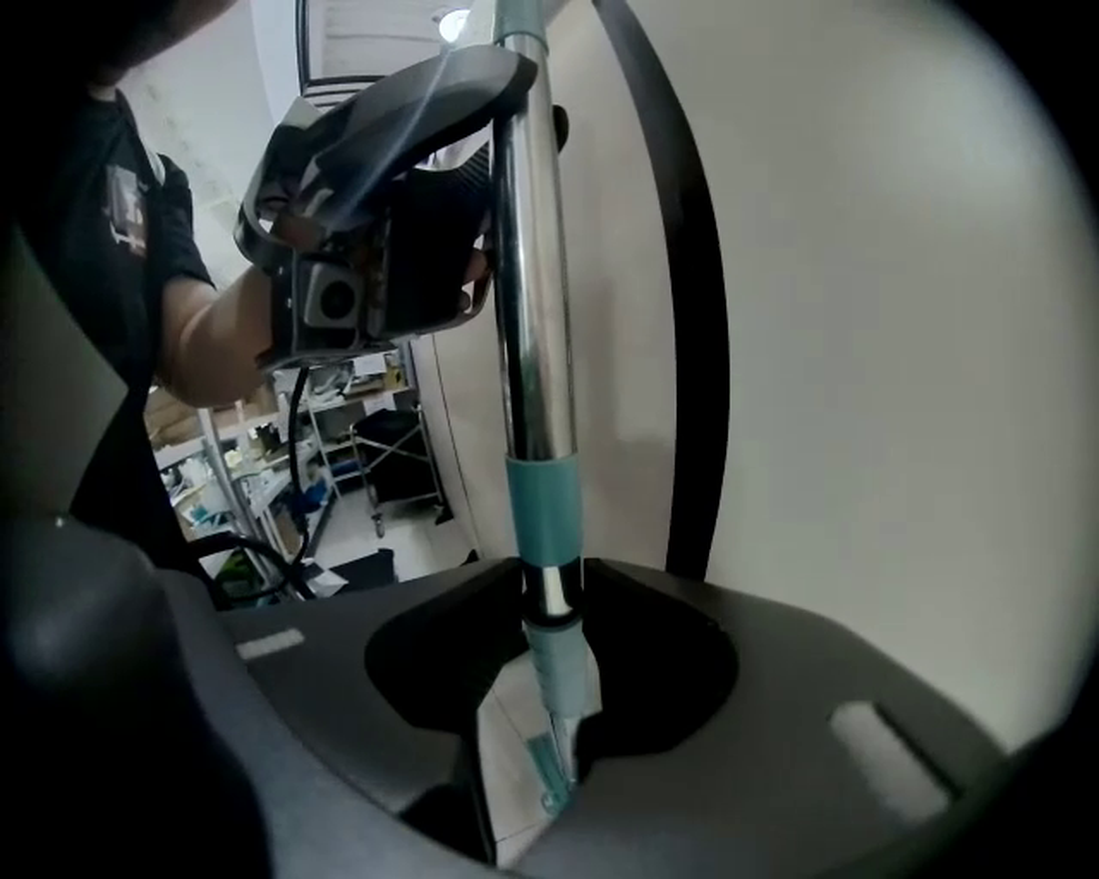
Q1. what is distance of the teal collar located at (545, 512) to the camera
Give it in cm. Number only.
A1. 8.5

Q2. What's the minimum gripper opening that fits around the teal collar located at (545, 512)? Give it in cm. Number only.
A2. 2.4

